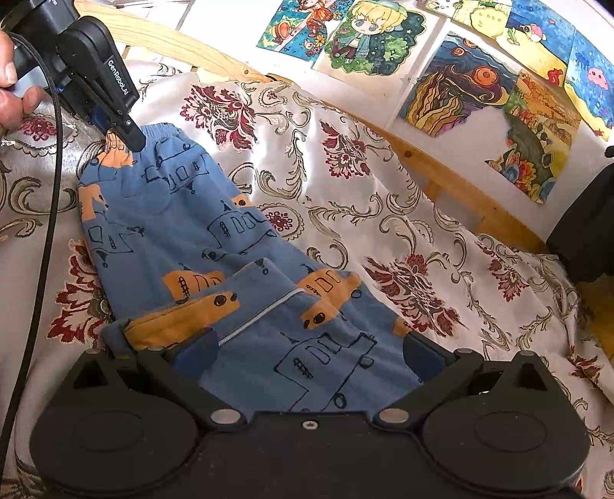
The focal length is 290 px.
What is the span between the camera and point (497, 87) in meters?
0.616

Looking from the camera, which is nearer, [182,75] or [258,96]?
[182,75]

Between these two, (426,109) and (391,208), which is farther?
(426,109)

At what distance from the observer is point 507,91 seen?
60.9cm

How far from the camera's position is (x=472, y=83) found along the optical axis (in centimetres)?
64.1

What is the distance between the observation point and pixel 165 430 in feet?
0.152

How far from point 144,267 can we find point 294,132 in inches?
15.49

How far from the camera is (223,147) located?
341mm

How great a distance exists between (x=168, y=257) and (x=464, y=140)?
844mm

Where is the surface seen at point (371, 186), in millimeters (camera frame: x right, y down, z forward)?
(101, -135, 470)

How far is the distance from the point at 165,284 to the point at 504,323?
1.613ft

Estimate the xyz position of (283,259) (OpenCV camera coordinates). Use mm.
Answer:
(-24, -5, 237)

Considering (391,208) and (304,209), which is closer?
(304,209)

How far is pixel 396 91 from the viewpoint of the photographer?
0.726 metres

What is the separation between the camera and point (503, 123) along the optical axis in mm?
647

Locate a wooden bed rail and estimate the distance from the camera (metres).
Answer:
[441,172], 0.709 metres

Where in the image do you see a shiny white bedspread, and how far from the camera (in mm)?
(383, 200), 464 mm

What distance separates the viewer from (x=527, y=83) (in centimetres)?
57.1

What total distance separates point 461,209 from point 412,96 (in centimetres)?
37.0
